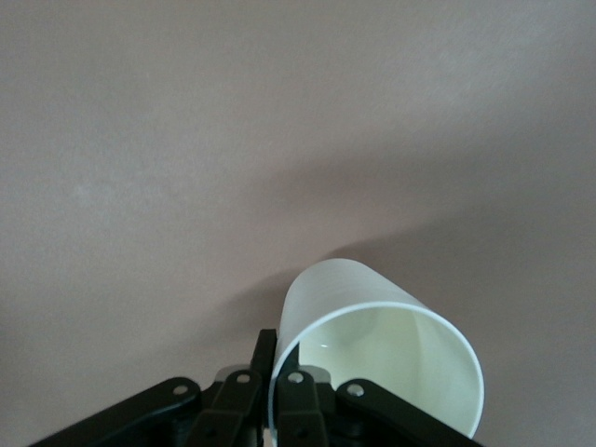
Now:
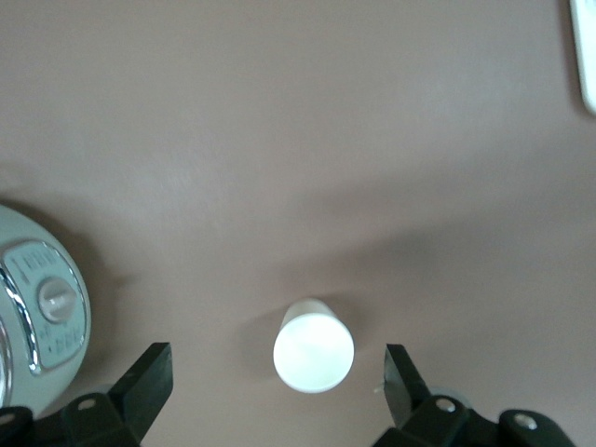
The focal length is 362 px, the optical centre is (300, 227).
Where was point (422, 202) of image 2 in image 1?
[458, 124]
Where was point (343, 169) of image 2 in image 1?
[307, 69]
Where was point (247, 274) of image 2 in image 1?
[147, 278]
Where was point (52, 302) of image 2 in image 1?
out of view
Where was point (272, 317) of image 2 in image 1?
[201, 351]
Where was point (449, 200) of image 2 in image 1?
[507, 118]
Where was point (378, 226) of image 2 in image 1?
[381, 174]
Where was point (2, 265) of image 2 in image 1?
out of view
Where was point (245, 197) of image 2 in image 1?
[128, 137]
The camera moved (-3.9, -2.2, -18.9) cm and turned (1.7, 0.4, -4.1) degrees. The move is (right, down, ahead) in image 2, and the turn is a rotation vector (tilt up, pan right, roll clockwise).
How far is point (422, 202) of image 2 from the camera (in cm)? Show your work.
Match in image 1: (458, 124)
Lens distortion: small
With the camera's turn undone = (458, 124) rotated by (-1.7, -0.4, 4.1) degrees = (460, 147)
Shift in y = 147 - 202 = -55 px
Pixels from centre = 147 - 227 = -80 px
Depth = (focal length * move down - pixels from centre * move ahead) / shift = (362 * (-2.2) - (-80) * (-18.9)) / (-55) = (-796.4 - 1512) / (-55) = -2308.4 / (-55) = 42.0 cm
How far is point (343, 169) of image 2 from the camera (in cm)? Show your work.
Match in image 1: (307, 69)
Lens distortion: small
With the camera's turn undone = (307, 69) rotated by (-1.7, -0.4, 4.1) degrees = (315, 82)
Shift in y = 82 - 169 = -87 px
Pixels from centre = 82 - 227 = -145 px
Depth = (focal length * move down - pixels from centre * move ahead) / shift = (362 * (-2.2) - (-145) * (-18.9)) / (-87) = (-796.4 - 2740.5) / (-87) = -3536.9 / (-87) = 40.7 cm
